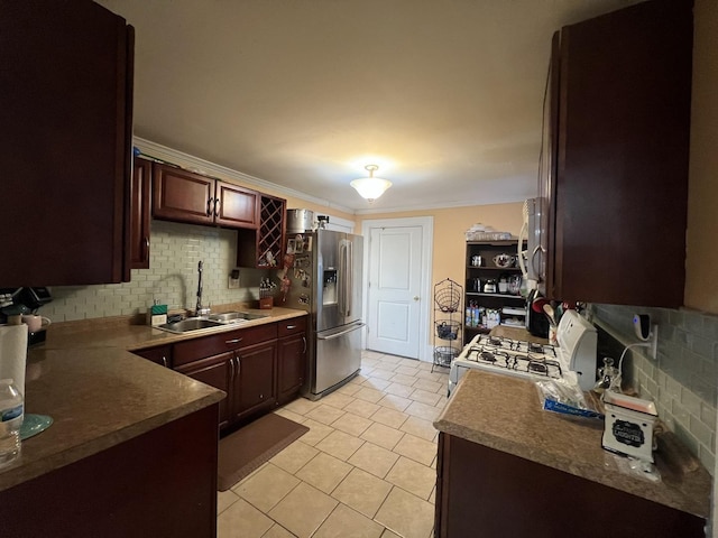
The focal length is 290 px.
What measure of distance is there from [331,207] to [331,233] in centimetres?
128

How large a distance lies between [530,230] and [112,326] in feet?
9.29

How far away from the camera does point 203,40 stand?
1190mm

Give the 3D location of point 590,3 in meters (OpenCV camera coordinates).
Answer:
(0.80, -0.92, 0.99)

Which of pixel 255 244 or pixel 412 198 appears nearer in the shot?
pixel 255 244

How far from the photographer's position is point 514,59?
125cm

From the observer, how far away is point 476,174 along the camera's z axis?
2.80 m

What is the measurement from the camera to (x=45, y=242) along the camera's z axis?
0.73 m

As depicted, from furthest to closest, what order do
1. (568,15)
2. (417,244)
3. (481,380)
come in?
(417,244) > (481,380) > (568,15)

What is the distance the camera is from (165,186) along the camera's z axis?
86.1 inches

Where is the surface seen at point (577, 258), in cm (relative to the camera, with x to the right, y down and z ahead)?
(69, -3, 90)

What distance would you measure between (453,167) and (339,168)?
1.05 metres

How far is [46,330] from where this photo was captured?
180 cm

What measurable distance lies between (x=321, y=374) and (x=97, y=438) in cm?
238

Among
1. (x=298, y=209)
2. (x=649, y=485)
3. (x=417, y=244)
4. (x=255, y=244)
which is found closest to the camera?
(x=649, y=485)

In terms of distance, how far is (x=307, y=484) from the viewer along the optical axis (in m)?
1.82

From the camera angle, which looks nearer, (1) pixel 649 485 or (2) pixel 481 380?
(1) pixel 649 485

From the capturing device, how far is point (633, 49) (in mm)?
844

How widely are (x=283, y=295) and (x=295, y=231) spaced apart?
734 mm

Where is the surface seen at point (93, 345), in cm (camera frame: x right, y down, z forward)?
(-156, 45, 168)

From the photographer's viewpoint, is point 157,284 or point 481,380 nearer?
point 481,380

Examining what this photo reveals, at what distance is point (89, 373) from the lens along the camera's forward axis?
120cm

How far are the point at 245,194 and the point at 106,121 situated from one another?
2024mm
